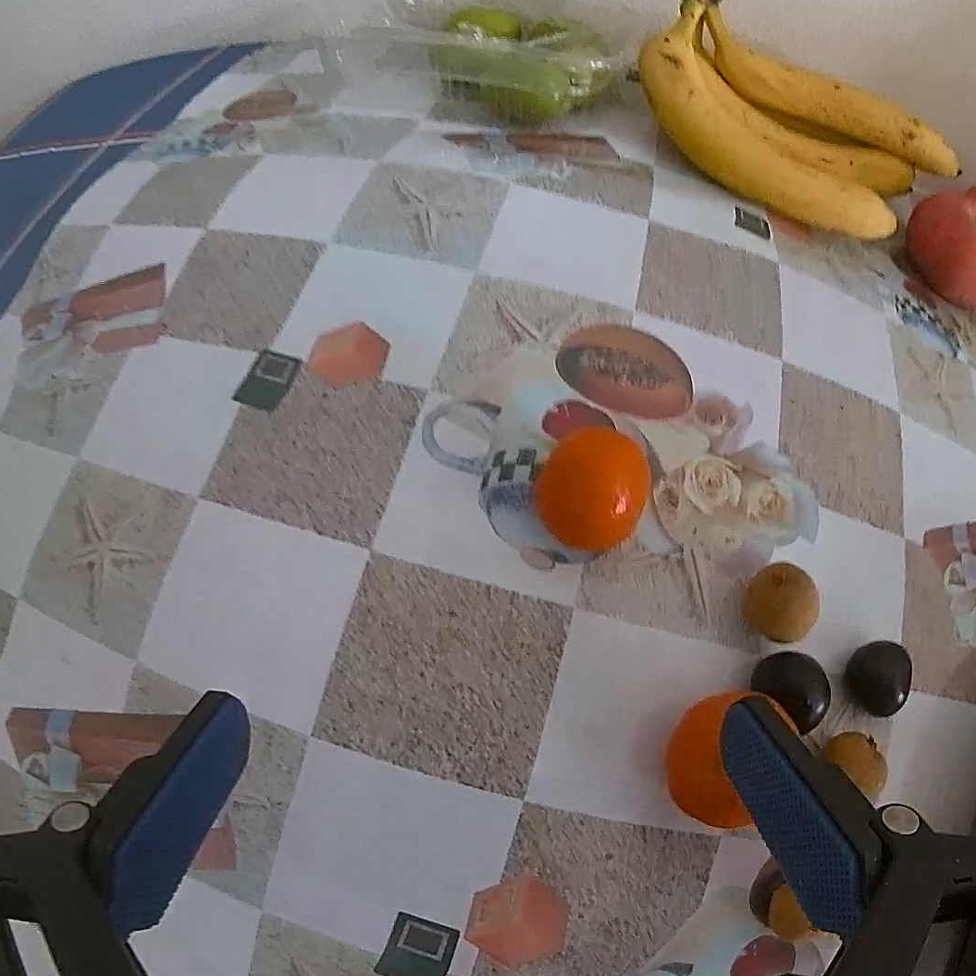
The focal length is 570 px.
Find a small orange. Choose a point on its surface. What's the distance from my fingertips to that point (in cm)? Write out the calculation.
Where the fingertips would meet: at (478, 677), depth ≈ 13.1 cm
Small orange: at (590, 493), depth ≈ 15.6 cm
Ahead = object depth − fingertip depth = 15.6 − 13.1 = 2.5 cm
Right of the fingertips ≈ 3.1 cm
Down from the fingertips ≈ -4.5 cm
Straight-line distance = √(ahead² + right² + down²) = √(2.5² + 3.1² + (-4.5)²) = 6.0 cm
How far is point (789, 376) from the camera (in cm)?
20.6
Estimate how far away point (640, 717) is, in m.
0.164
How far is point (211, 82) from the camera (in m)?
0.287
